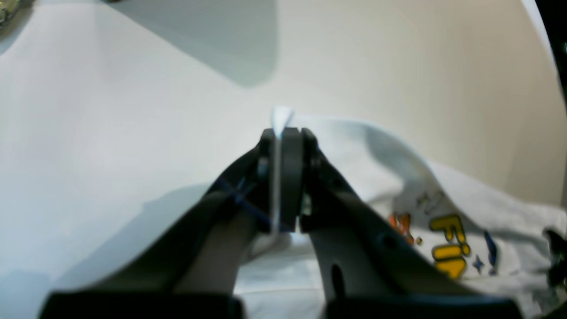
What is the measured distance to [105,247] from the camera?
0.706 feet

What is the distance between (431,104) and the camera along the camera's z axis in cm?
40.2

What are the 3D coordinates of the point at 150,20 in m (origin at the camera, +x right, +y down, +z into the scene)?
(-0.157, -0.161, 0.271)

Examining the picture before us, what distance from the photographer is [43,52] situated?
228 mm

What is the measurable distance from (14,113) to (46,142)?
3.7cm

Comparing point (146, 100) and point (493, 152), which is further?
point (493, 152)

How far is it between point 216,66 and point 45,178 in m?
0.200

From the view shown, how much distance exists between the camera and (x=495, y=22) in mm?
538

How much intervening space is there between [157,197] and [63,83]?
0.142 meters

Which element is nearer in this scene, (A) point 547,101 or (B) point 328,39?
(B) point 328,39

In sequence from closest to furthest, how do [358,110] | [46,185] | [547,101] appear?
[46,185] < [358,110] < [547,101]

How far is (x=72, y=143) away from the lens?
0.222 metres

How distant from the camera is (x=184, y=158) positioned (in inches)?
10.04

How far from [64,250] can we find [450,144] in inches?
20.03

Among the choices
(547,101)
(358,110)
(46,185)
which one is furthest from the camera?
(547,101)

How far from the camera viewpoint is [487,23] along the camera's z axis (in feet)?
1.719

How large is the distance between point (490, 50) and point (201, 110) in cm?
60.6

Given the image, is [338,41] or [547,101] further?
[547,101]

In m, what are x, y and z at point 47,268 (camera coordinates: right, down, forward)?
(-0.202, 0.089, 0.197)

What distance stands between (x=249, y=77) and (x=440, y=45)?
1.249ft

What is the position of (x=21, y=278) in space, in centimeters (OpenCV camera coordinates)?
(-21.7, 9.4, 19.0)

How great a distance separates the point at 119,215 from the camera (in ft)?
0.735

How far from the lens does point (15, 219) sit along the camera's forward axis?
0.197 meters
